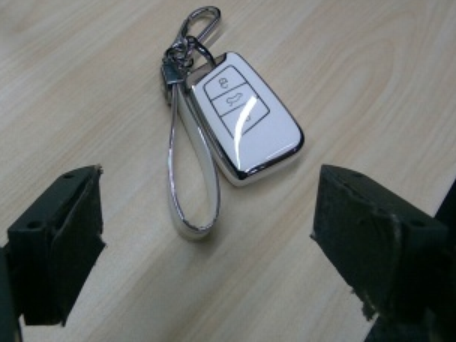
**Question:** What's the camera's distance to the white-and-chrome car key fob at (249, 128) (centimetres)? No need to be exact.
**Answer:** About 15 centimetres

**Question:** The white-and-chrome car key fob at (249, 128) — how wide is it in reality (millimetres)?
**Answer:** About 39 millimetres

